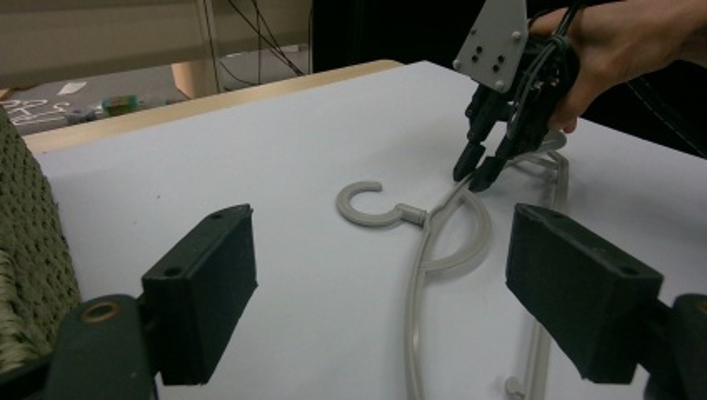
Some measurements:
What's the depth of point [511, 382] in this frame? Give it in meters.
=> Approximately 0.208 meters
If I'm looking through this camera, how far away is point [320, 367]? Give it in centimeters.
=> Approximately 21.1 centimeters
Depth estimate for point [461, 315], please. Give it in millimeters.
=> Approximately 246 millimeters
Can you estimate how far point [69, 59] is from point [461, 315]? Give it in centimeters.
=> Approximately 169.0 centimeters
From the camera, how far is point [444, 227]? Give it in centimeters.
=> Approximately 31.8 centimeters
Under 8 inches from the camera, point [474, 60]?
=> No
